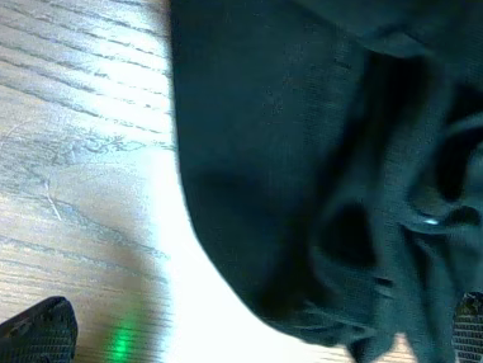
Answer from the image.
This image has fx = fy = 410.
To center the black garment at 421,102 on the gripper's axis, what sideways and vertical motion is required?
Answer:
The gripper should go 6.1 centimeters to the right and 2.6 centimeters up.
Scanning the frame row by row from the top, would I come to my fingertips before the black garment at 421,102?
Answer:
No.
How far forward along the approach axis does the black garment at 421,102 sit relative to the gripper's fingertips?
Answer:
Approx. 8.4 centimeters.
